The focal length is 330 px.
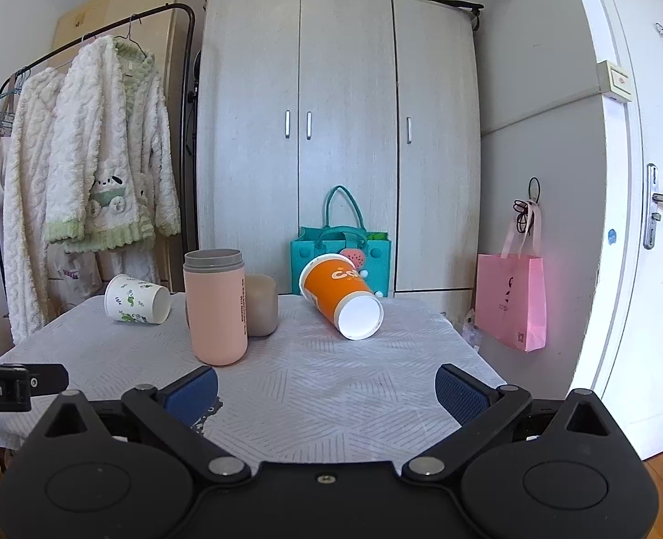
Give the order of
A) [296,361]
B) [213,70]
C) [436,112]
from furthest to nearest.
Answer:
[436,112], [213,70], [296,361]

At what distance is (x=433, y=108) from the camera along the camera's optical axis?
112.6 cm

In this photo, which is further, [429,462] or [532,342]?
[532,342]

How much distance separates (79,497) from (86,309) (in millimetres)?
551

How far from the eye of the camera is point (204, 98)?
3.306 feet

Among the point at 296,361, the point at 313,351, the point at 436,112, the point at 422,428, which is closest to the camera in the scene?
the point at 422,428

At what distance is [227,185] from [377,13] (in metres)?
0.878

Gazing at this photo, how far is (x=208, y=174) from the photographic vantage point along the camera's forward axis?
3.513 ft

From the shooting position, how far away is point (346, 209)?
1152 mm

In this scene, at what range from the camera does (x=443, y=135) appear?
1.152m

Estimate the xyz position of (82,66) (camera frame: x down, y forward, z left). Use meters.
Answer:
(-0.543, 0.576, 0.634)

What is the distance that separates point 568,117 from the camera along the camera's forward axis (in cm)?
67.7

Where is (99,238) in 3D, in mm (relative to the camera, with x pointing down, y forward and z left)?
(-93, 737, 609)

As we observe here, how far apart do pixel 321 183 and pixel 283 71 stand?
0.433 m

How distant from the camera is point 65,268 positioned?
108.0 centimetres

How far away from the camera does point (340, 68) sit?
1.052m

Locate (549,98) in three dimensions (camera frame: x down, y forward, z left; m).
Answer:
(-0.509, 0.742, -0.634)

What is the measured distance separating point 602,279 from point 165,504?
886 millimetres

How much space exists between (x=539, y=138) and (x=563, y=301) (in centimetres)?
49.1

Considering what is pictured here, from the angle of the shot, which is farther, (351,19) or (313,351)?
(351,19)

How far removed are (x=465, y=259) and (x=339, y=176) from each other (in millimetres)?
586

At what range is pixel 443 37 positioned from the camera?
1.062 meters

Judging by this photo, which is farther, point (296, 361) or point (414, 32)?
point (414, 32)
